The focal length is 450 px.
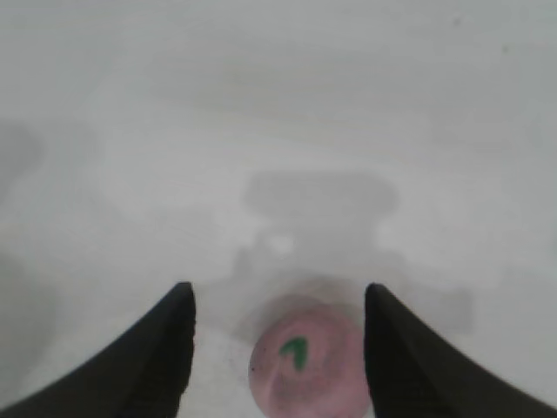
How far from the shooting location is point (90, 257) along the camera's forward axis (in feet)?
0.847

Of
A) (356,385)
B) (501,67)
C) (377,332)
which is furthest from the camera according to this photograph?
(501,67)

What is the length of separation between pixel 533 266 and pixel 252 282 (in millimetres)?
146

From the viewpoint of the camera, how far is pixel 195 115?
0.851ft

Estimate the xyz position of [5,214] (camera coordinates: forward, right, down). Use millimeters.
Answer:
(266, -163, 9)

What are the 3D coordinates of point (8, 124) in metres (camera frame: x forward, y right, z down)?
(0.271, -0.164, -0.045)

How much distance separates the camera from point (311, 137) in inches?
9.87

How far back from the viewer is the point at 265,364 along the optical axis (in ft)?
0.695

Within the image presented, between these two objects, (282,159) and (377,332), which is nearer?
(377,332)

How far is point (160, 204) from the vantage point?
0.257 meters

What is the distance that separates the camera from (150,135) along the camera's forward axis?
26.1 cm

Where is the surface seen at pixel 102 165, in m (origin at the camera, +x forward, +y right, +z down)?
(0.263, -0.105, -0.020)

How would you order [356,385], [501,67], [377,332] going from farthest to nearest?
[501,67], [356,385], [377,332]

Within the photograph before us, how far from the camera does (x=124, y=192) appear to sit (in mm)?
260

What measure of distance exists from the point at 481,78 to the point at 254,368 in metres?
0.192

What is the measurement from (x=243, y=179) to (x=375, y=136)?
78 millimetres

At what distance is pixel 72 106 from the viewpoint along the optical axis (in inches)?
10.55

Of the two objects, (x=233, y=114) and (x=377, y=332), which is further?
(x=233, y=114)

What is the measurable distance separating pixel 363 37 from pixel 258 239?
12.8 cm

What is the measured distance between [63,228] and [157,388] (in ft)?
0.660

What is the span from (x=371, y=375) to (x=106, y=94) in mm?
225

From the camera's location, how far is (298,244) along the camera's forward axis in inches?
9.68

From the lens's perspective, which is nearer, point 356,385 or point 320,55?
point 356,385
